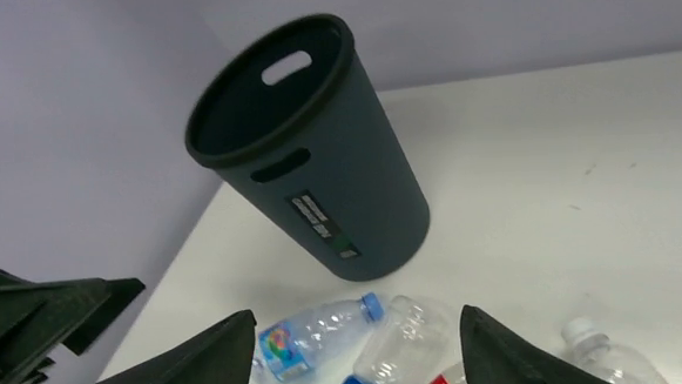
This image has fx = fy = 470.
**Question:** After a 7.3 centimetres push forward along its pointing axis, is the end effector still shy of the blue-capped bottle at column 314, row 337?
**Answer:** yes

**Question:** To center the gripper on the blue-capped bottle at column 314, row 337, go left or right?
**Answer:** Left.

